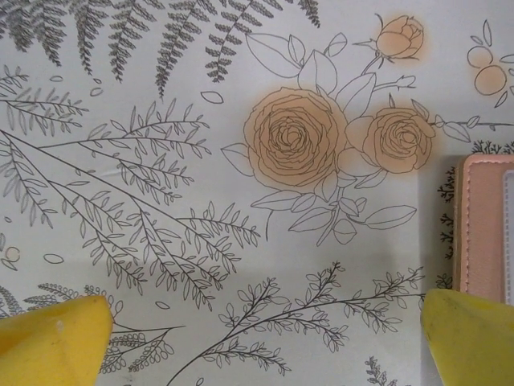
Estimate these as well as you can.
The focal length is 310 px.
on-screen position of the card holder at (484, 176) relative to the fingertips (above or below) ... above
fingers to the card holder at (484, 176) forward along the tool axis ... 4.0 centimeters
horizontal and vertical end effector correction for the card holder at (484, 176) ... 8.4 centimeters to the right, 2.6 centimeters up
